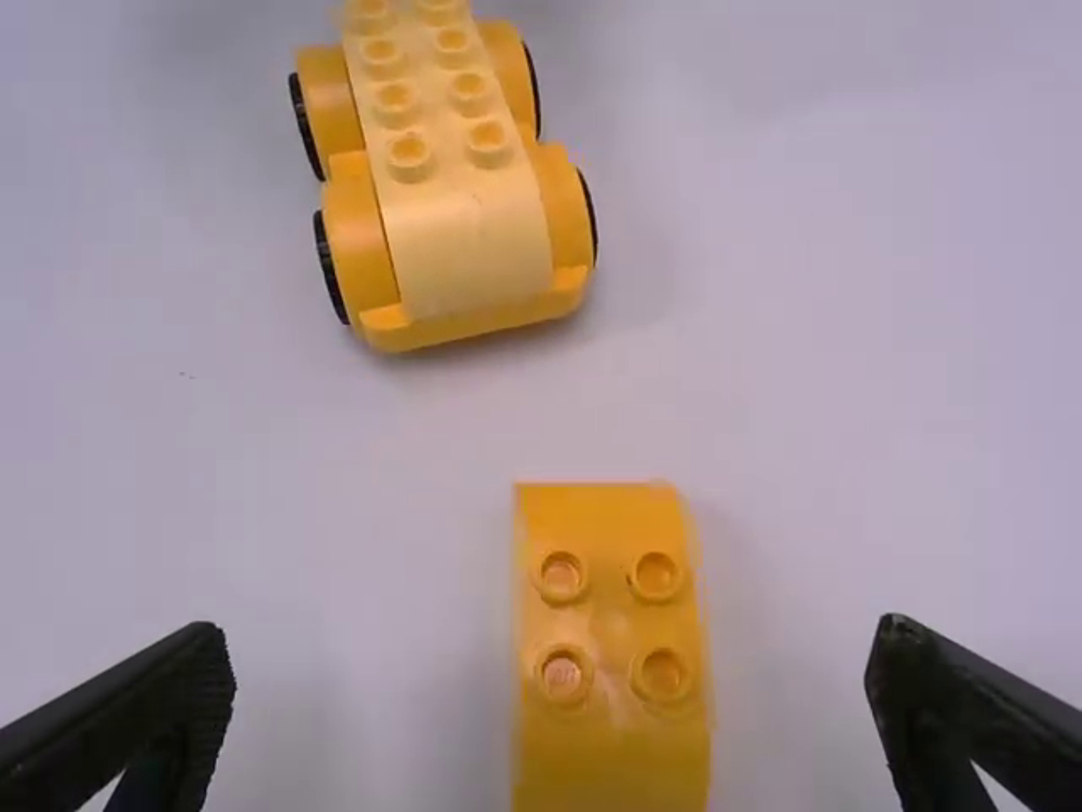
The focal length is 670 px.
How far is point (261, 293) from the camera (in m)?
0.17
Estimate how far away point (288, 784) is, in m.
0.12
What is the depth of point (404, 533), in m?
0.14
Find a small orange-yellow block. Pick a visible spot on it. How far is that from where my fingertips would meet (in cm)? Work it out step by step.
Where the fingertips would meet: at (547, 657), depth ≈ 9.5 cm
Small orange-yellow block: at (609, 679), depth ≈ 10.2 cm
Forward = object depth - fingertip depth = 10.2 - 9.5 = 0.7 cm
Right of the fingertips ≈ 1.0 cm
Down from the fingertips ≈ 0.6 cm
Total distance = √(forward² + right² + down²) = √(0.7² + 1.0² + 0.6²) = 1.4 cm
